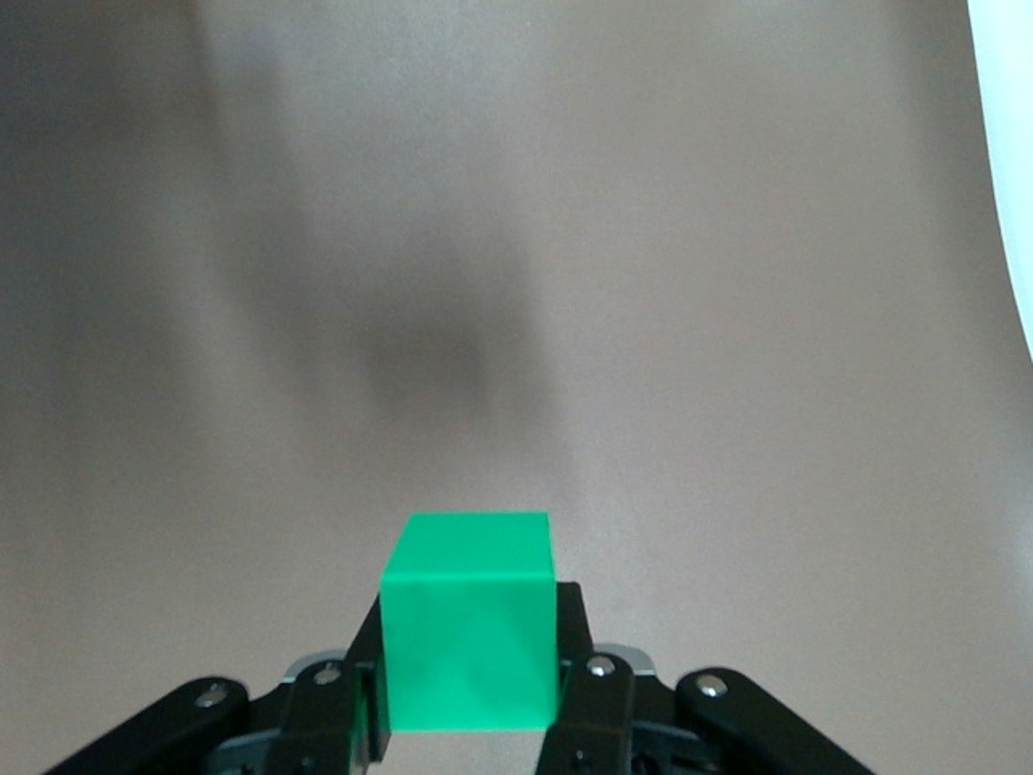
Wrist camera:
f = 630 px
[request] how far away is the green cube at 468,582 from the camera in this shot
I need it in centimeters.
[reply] ~12.3 cm
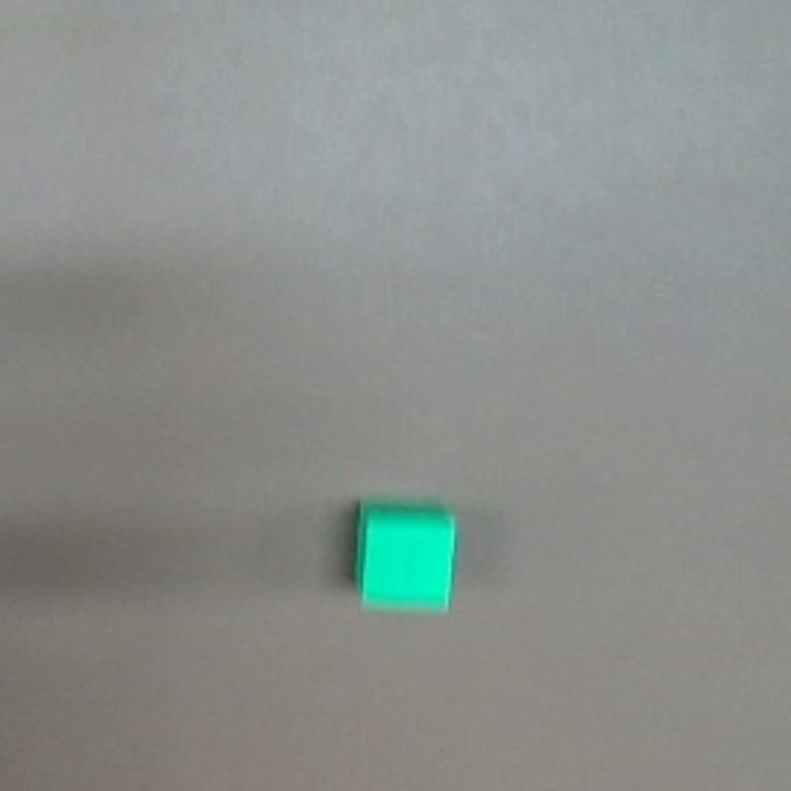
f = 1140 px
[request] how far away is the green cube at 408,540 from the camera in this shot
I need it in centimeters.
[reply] ~45.5 cm
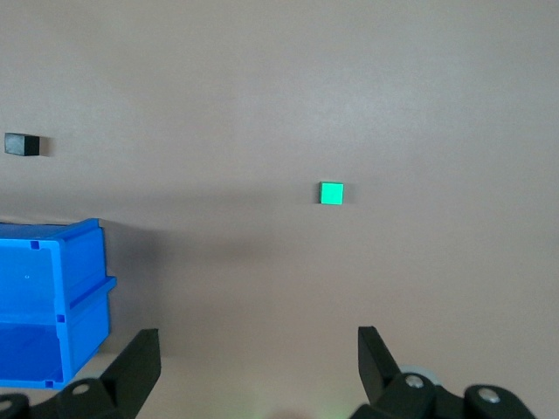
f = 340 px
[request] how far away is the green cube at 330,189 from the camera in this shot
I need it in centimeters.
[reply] ~57.7 cm
